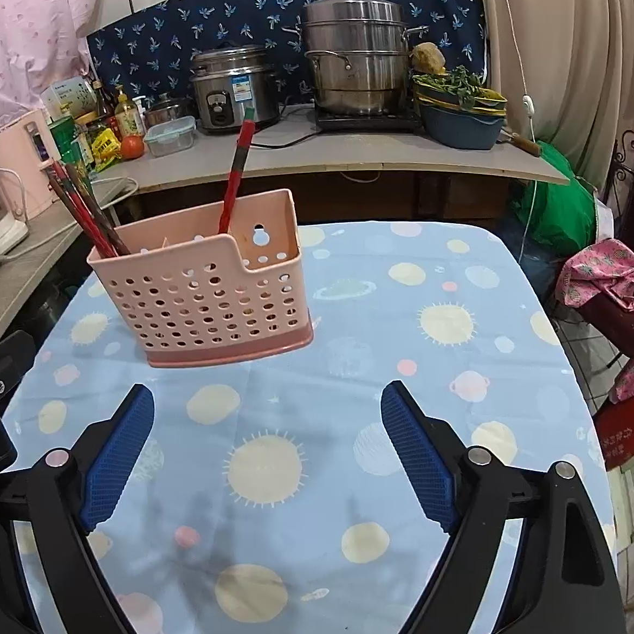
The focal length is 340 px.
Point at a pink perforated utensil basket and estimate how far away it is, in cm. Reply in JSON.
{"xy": [200, 297], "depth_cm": 29.4}
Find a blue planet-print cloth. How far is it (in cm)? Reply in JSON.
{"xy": [270, 515], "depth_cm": 22.5}
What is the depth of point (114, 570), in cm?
19.3
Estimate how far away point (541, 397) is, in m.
0.236
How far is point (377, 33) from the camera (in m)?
0.575
